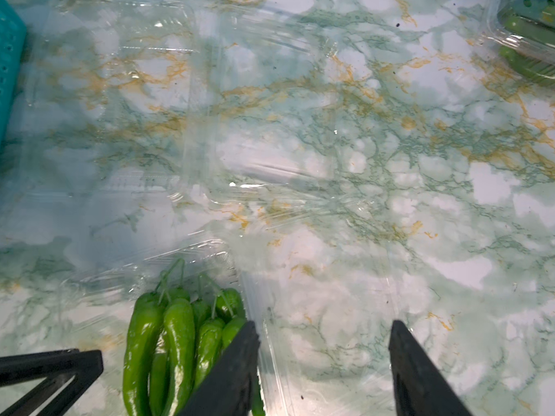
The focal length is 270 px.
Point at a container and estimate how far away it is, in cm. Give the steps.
Pixel: (111, 85)
Opposite edges: (100, 191), (121, 0)
Apparent span = √((121 - 100)² + (191 - 0)²) = 192 px
True span ≈ 19.8 cm
Distance from the camera = focal length · true span / apparent span = 270 · 19.8 / 192 = 27.8 cm
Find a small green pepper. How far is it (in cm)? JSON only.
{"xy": [144, 329], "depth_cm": 21.8}
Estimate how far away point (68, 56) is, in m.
0.29
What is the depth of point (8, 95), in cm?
26.9
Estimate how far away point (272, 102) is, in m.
0.29
